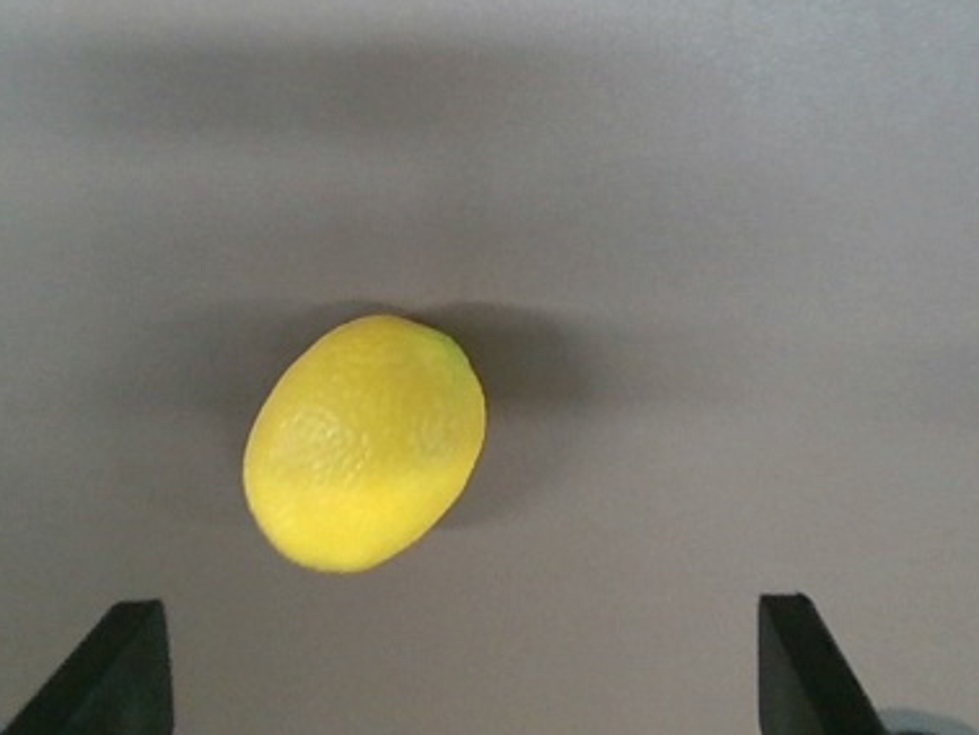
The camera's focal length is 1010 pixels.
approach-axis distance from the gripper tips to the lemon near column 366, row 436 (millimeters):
91
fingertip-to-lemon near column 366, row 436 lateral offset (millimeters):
left by 30
